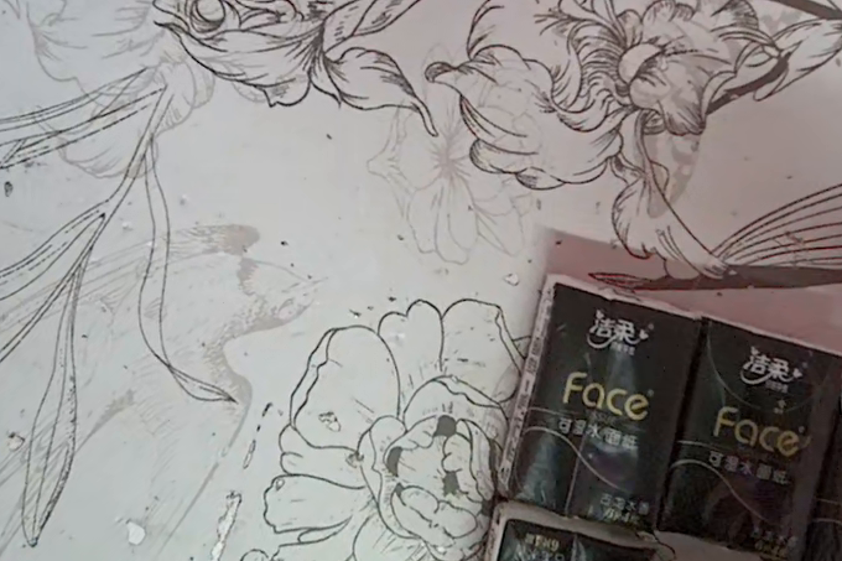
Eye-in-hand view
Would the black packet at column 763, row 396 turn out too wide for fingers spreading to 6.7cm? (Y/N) N
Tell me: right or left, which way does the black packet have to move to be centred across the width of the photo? left
